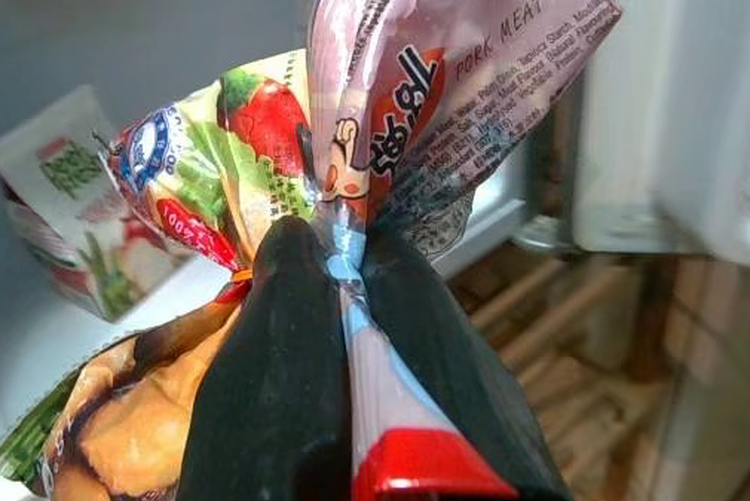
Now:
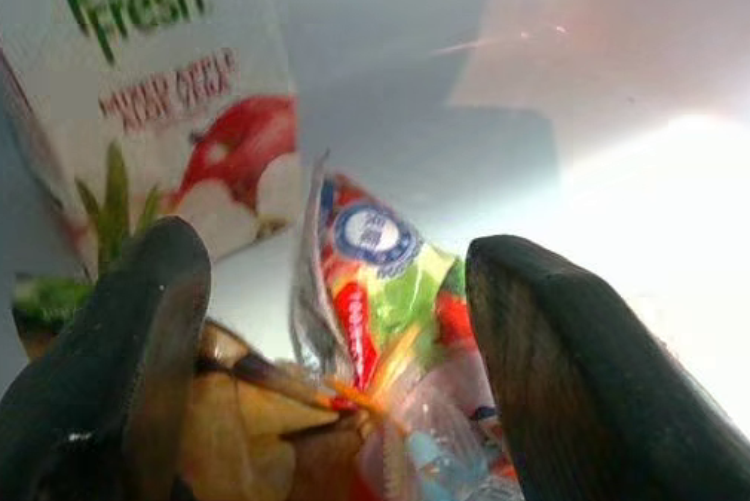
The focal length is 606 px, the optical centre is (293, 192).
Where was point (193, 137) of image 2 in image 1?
[122, 219]
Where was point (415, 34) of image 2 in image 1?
hidden
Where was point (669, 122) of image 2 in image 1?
hidden
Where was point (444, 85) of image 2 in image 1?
hidden
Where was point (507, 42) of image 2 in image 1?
hidden
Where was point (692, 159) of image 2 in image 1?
hidden
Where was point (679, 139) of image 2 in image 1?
hidden
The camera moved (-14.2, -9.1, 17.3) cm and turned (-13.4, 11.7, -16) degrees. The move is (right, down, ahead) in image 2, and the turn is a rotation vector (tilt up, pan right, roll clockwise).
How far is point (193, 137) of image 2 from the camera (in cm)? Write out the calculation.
Match in image 1: (122, 219)
Lens distortion: small
With the camera's turn undone = (122, 219) rotated by (13.4, -11.7, 16) degrees = (-8, 0)
Disparity in x = -8 − 193 = -201 px
Pixels from centre = -8 − 293 = -301 px
Depth = (focal length × move right − pixels from centre × move ahead) ÷ disparity = (606 × (-14.2) − (-301) × 17.3) ÷ (-201) = (-8605.2 − (-5207.3)) ÷ (-201) = -3397.9 ÷ (-201) = 16.9 cm
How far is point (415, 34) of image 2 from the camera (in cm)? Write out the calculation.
Match in image 1: hidden, so can't triangulate
Depth by eye ≈ 26.8 cm
